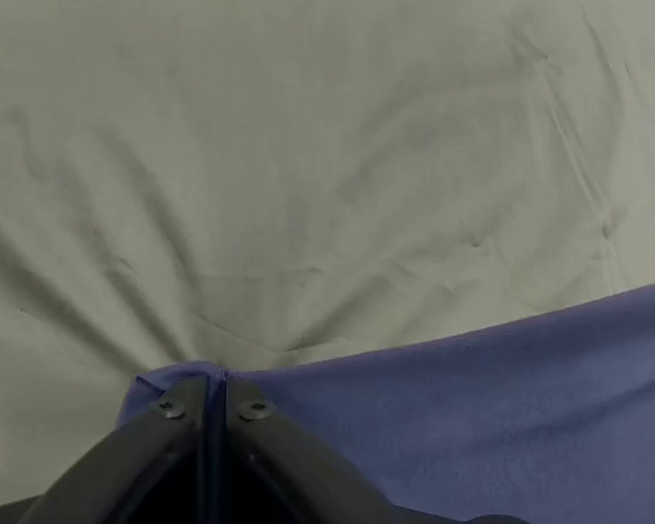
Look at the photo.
Measured from the camera, the point at 100,73 is 4.7 inches away.
The z-distance from the camera to the point at 49,142 is 4.1 inches.
The additional distance from the camera to the point at 521,66, beyond the point at 158,131, is 2.7 inches.
The 3D distance between the point at 248,37 and the point at 158,131 comes to 2.4 inches.
The direct distance between the point at 100,73 and the point at 521,66 works out to 8.0 inches.
The point at 218,100 sits 5.0 inches from the camera.
